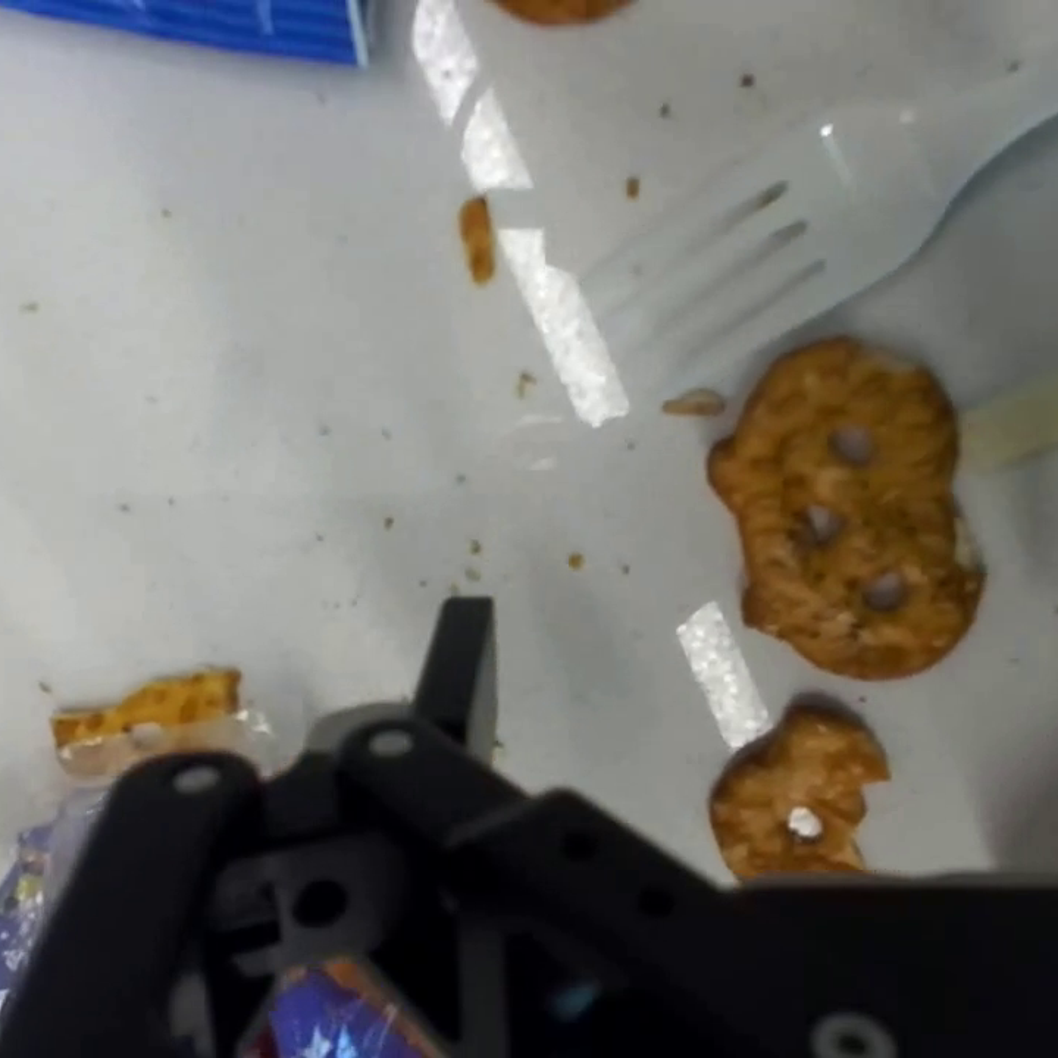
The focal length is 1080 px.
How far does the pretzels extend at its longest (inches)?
2.3
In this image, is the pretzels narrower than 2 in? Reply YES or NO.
YES
